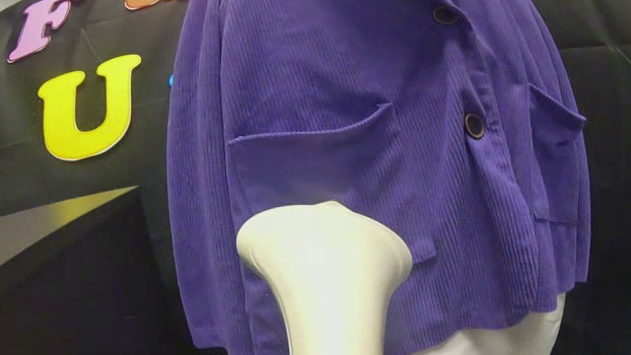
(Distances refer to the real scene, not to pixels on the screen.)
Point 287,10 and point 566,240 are 35.6 cm apart.
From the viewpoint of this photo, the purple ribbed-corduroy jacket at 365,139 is 24.5 cm away.
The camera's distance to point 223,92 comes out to 24.8 cm.
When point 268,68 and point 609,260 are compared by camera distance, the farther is point 609,260.
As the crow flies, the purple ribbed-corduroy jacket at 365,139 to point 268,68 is 9.9 cm.
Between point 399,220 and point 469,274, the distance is 8.1 cm.
